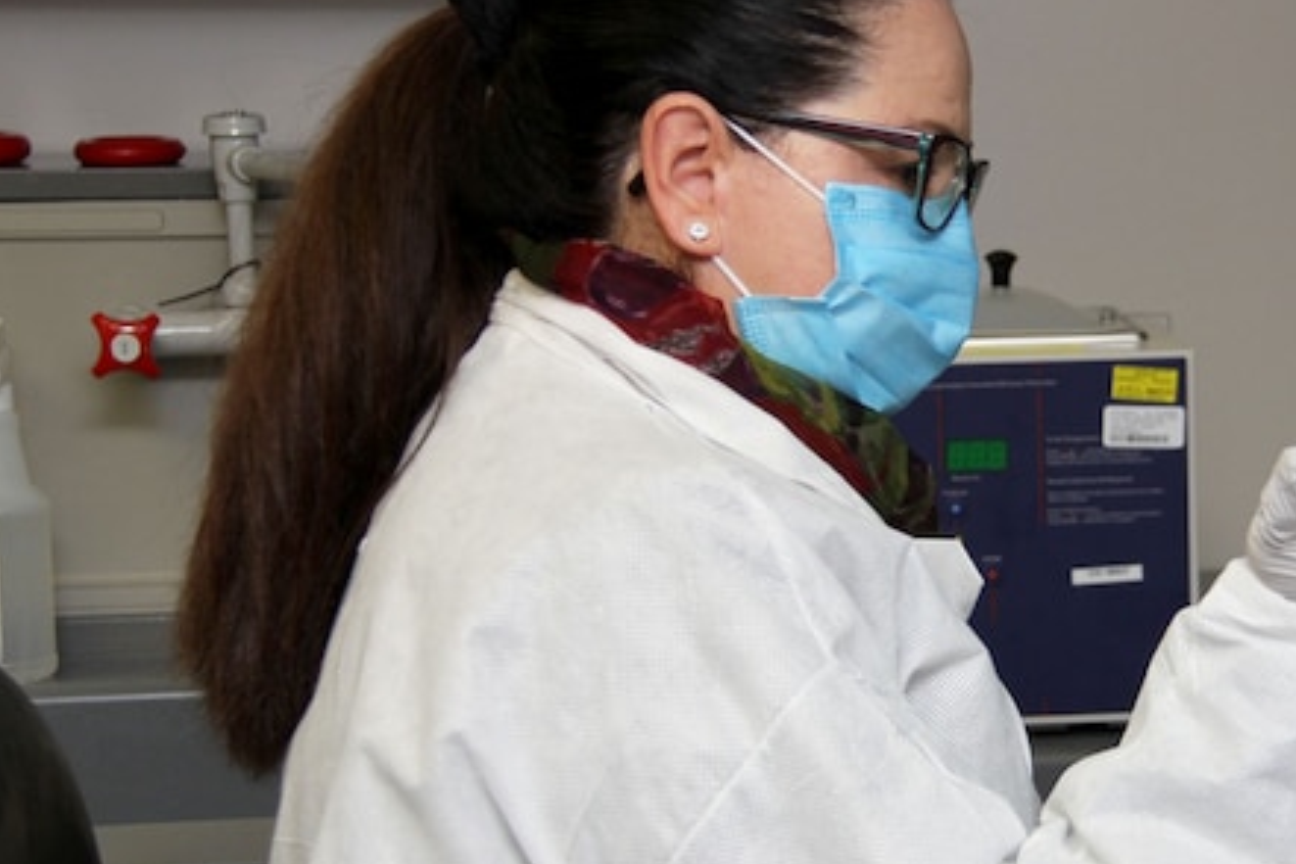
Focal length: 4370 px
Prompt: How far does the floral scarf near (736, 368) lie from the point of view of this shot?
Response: The camera is 2494 millimetres from the floral scarf near (736, 368).

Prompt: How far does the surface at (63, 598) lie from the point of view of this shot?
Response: The camera is 3902 millimetres from the surface at (63, 598).

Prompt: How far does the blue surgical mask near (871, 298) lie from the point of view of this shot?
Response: The camera is 2576 millimetres from the blue surgical mask near (871, 298).

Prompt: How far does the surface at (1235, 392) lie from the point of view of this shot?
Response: The camera is 4159 millimetres from the surface at (1235, 392).

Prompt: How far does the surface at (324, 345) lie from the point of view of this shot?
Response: The camera is 2565 millimetres from the surface at (324, 345).

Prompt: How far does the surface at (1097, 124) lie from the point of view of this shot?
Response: The camera is 4104 millimetres from the surface at (1097, 124).

